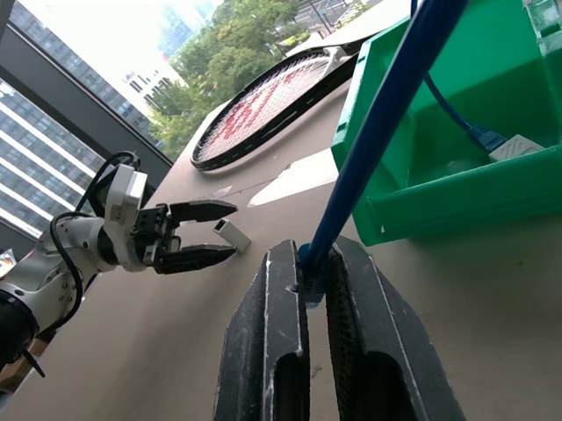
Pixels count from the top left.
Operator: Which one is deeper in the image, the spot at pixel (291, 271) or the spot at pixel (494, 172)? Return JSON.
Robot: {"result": "spot at pixel (494, 172)"}
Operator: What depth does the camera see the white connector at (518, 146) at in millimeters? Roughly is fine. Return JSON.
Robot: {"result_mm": 192}
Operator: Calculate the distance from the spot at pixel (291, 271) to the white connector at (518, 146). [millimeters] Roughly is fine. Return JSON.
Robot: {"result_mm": 181}
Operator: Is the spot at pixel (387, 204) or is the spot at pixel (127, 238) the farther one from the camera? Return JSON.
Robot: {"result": "spot at pixel (127, 238)"}
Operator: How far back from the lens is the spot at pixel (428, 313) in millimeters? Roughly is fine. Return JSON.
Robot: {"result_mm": 187}
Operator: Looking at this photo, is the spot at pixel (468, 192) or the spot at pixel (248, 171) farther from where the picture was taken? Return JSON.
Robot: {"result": "spot at pixel (248, 171)"}
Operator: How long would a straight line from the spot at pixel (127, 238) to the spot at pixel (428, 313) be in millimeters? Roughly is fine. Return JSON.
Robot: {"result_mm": 270}
